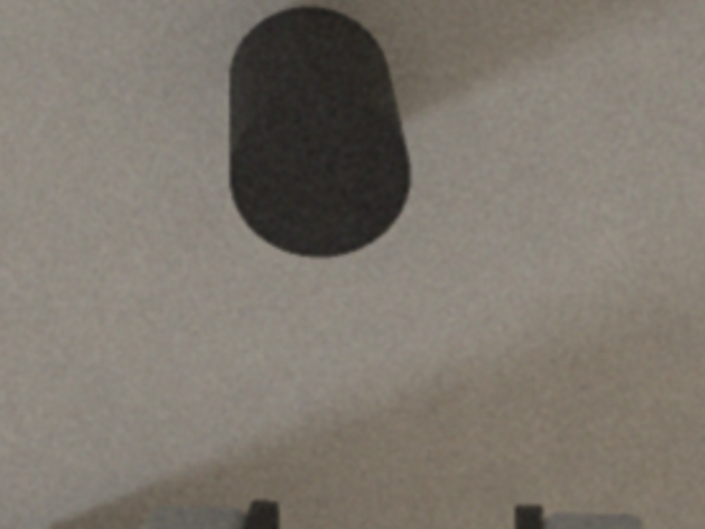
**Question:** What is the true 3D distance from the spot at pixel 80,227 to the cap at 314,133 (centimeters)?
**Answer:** 3.7 cm.

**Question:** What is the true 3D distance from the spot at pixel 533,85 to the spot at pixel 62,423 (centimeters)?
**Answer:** 6.3 cm.

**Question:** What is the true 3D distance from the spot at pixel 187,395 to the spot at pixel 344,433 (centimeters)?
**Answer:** 1.8 cm.

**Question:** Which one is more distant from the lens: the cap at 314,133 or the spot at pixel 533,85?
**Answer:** The spot at pixel 533,85.

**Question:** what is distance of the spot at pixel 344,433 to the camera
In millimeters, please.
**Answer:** 174 mm.

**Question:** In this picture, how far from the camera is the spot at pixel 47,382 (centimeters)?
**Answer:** 16.8 cm.

